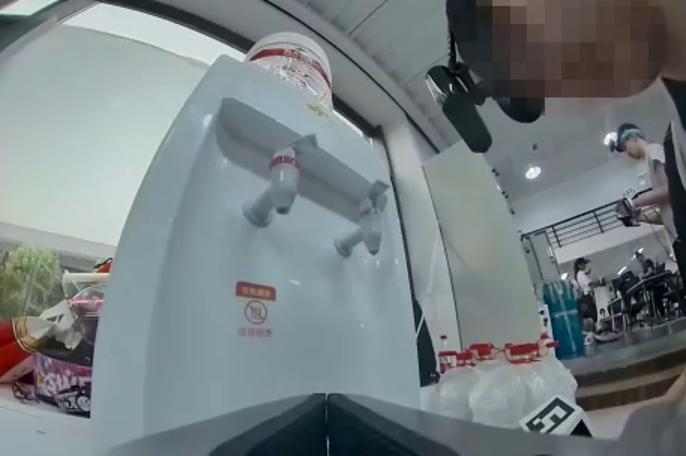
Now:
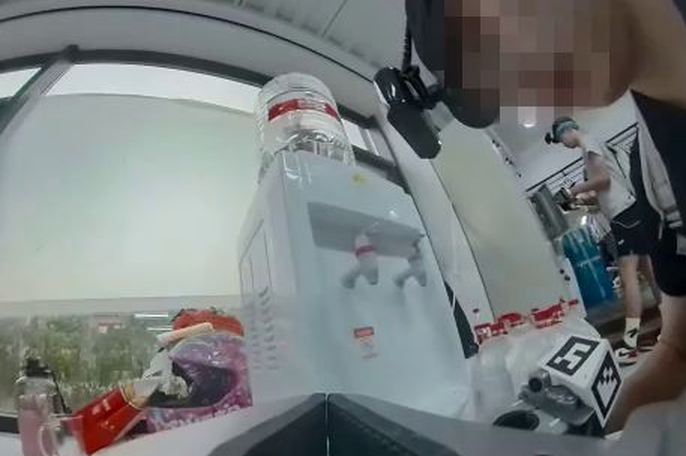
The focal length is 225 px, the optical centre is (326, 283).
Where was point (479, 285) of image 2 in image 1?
[452, 311]
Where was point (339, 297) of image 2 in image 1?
[235, 232]
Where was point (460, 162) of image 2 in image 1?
[455, 186]
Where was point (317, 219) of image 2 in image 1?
[235, 128]
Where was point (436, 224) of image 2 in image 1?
[419, 242]
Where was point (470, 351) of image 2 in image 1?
[429, 379]
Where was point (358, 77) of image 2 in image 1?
[374, 83]
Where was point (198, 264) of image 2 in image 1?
hidden
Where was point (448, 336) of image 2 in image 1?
[399, 337]
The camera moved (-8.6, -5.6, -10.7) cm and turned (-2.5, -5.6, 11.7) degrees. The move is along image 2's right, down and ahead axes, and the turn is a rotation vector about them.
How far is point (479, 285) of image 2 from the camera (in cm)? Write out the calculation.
In image 1: (452, 311)
Lens distortion: too large to triangulate
Estimated depth ≈ 125.7 cm
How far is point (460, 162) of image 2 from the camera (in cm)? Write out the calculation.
In image 1: (455, 186)
Lens distortion: too large to triangulate
Estimated depth ≈ 132.0 cm
